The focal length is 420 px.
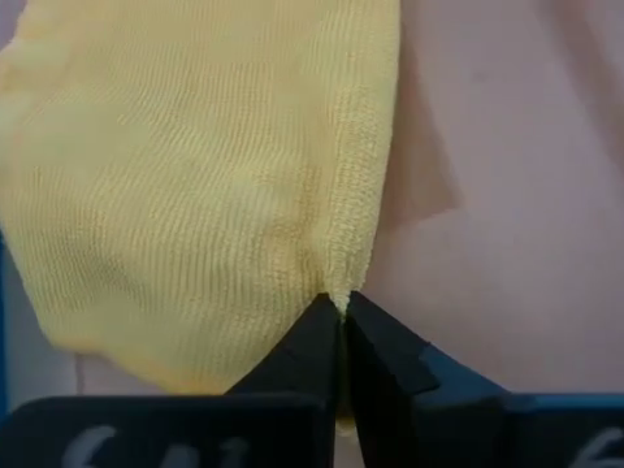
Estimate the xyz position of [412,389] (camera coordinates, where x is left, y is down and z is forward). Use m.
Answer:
(-0.014, 0.022, 0.060)

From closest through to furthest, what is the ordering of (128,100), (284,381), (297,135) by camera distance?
(284,381) < (297,135) < (128,100)

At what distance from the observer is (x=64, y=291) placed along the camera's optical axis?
0.438 feet

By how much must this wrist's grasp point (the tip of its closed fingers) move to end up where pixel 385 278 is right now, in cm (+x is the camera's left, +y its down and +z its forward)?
(-1.3, -0.8, 0.3)

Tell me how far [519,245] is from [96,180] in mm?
125

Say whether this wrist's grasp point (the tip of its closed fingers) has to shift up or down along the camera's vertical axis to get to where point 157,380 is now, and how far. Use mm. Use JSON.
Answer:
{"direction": "down", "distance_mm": 23}

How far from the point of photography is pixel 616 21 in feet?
0.358

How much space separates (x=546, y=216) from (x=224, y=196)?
0.276 feet

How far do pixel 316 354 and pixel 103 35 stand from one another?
0.154 m

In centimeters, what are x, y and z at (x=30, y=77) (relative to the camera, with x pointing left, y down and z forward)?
(11.2, -6.2, 16.2)

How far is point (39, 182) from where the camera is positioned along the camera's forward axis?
0.136m

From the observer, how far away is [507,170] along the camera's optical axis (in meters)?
0.109

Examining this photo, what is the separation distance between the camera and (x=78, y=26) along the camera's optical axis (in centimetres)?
16.5

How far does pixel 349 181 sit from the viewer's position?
0.110 m

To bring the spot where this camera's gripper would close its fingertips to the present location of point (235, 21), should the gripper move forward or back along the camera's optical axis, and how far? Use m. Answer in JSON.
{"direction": "forward", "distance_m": 0.034}

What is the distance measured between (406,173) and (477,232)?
2.5 cm

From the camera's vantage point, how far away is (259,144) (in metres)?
0.127

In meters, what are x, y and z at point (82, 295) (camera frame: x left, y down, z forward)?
(0.074, 0.020, 0.132)

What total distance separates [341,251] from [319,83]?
5.0cm

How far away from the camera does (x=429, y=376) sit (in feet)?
0.208

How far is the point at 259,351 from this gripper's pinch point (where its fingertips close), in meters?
0.024

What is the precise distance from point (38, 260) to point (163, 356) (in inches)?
2.17

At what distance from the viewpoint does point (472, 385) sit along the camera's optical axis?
6.1cm

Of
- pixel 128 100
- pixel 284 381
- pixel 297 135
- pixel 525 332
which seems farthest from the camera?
pixel 128 100

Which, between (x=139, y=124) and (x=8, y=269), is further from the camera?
(x=8, y=269)

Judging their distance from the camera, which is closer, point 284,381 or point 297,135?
point 284,381

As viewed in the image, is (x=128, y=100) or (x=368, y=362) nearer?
(x=368, y=362)
